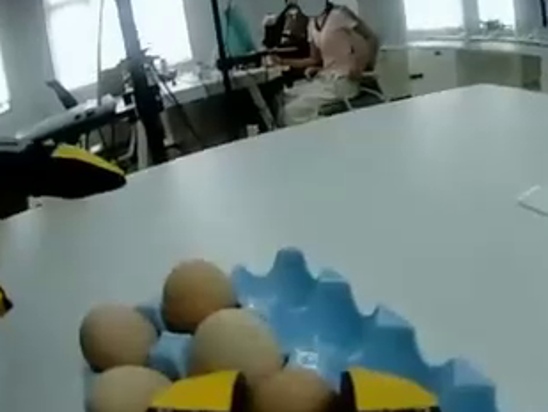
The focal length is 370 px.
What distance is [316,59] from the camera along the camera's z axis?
7.172 ft

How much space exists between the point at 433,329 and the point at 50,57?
4565 millimetres

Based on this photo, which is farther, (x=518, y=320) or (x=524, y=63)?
(x=524, y=63)

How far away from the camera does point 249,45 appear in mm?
1643

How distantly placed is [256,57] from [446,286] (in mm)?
1652

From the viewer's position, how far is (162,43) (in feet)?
12.82

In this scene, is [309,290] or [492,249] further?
[492,249]

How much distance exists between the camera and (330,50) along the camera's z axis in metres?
2.05

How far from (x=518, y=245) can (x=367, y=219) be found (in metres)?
0.13

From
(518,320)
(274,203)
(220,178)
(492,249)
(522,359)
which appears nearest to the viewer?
(522,359)

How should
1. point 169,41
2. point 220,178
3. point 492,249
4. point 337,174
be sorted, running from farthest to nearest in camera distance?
point 169,41, point 220,178, point 337,174, point 492,249

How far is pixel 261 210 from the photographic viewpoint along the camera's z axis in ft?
1.21

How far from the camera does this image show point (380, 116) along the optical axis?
2.160 feet

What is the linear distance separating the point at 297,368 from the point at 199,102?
2.10 meters

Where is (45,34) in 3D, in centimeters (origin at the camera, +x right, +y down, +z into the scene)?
(-264.0, -192.4, 334.4)

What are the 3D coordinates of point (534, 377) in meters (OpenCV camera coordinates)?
(0.128, 0.087, 0.138)

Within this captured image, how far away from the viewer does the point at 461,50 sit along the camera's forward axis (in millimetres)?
2505

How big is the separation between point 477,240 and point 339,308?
14.2 centimetres

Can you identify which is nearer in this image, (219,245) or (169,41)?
(219,245)

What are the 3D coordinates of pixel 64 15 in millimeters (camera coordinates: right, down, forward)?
(-2425, -2151, 3367)

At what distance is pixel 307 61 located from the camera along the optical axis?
2.20m

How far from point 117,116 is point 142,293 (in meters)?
0.45

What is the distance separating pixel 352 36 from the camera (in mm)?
1958
